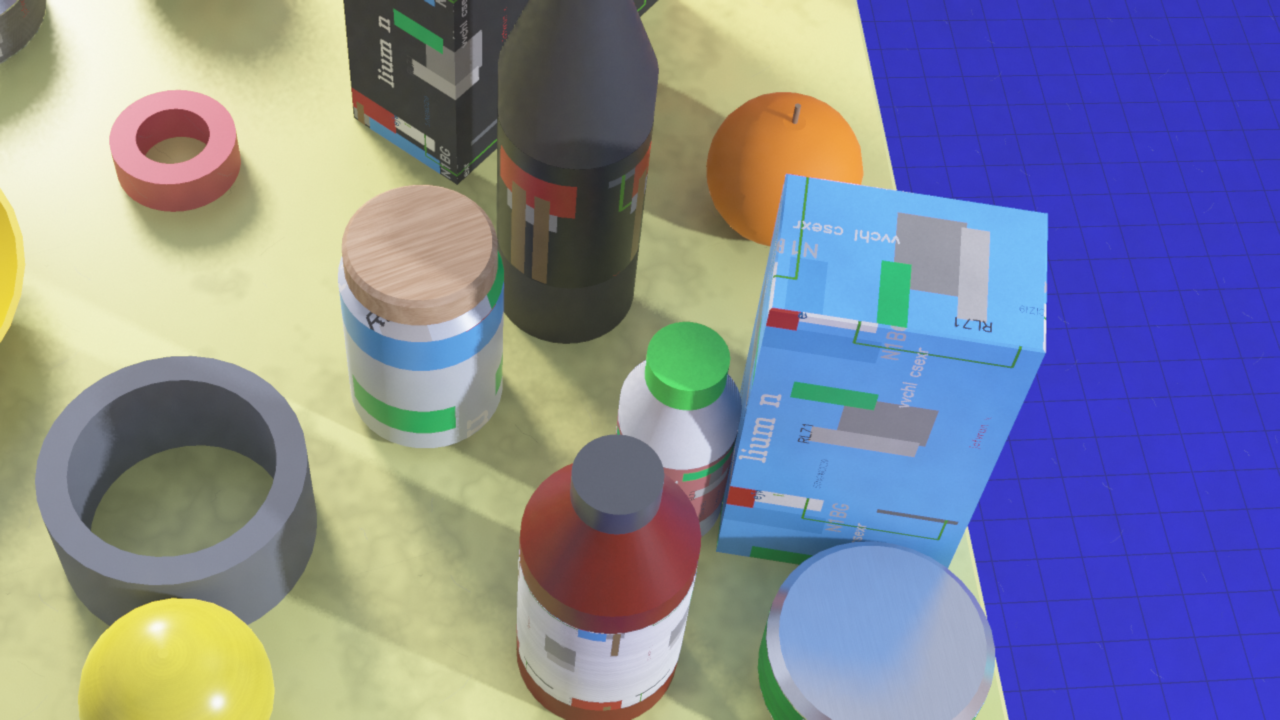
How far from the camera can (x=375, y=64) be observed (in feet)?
2.596

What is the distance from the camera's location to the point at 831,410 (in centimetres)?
62.8

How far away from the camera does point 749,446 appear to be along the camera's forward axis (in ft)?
2.145

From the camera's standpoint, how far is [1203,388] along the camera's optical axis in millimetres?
1687

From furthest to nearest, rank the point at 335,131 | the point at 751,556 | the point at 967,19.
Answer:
1. the point at 967,19
2. the point at 335,131
3. the point at 751,556

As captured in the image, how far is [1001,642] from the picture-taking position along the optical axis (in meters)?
1.525

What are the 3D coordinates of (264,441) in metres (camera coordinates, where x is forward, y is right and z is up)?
(0.705, -0.146, -0.032)

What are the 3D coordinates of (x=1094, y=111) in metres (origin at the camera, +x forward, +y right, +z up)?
(1.873, 0.469, 0.256)

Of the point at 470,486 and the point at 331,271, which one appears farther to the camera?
the point at 331,271

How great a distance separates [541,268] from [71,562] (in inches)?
8.39

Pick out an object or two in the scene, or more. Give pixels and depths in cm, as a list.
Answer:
- jar (422, 315): 66.1 cm
- bottle (605, 582): 59.6 cm

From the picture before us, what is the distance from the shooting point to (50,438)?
2.214ft

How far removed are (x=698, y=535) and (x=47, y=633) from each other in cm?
25.5

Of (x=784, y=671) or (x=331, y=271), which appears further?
(x=331, y=271)

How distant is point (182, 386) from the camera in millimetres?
697

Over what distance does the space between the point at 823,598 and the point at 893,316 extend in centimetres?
13.6

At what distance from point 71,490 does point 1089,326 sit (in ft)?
4.018

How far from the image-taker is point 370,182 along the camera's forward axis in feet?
2.674
